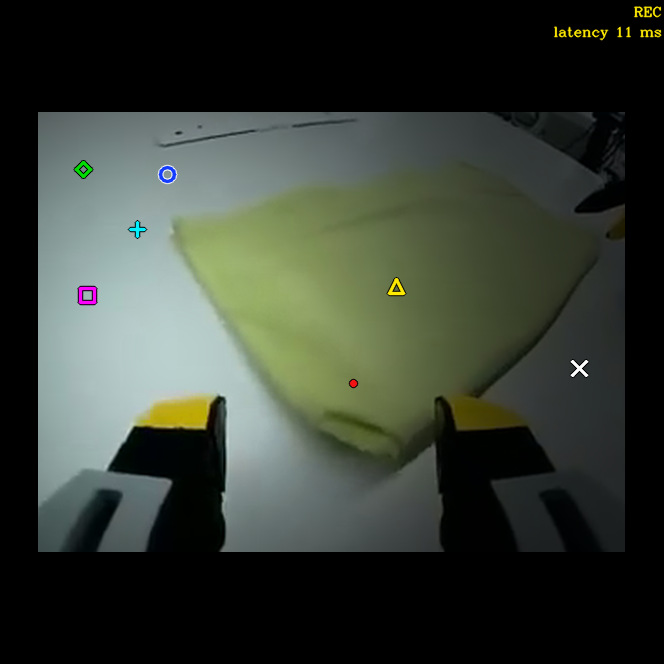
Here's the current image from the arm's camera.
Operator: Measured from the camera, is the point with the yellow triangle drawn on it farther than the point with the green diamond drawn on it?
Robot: no
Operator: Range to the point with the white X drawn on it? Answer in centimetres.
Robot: approx. 20.8 centimeters
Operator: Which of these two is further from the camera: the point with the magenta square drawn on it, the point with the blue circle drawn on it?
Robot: the point with the blue circle drawn on it
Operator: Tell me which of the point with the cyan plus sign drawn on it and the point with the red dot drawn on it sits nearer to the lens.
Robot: the point with the red dot drawn on it
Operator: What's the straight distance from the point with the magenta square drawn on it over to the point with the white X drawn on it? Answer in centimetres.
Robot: approx. 33.8 centimeters
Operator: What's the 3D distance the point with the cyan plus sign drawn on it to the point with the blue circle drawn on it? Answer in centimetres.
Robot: approx. 9.4 centimeters
